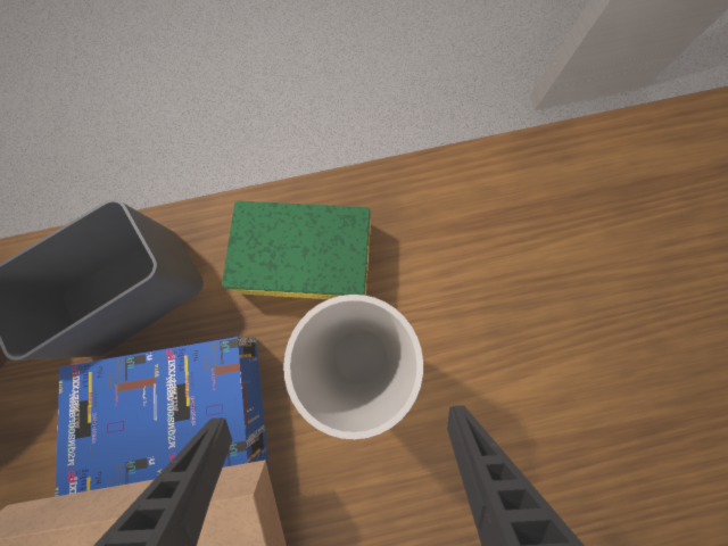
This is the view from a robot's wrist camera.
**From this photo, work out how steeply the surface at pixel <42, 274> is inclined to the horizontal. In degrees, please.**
90

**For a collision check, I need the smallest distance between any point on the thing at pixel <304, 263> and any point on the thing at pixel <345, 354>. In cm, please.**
2

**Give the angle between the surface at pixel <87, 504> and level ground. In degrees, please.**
68

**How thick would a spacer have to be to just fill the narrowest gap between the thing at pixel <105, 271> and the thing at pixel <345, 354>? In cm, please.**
12

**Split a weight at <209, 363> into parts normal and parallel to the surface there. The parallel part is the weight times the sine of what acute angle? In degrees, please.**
0

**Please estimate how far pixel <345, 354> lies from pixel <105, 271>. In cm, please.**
22

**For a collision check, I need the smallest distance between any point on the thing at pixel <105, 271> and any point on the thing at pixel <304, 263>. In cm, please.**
3

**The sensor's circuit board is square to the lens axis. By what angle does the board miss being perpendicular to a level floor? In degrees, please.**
77

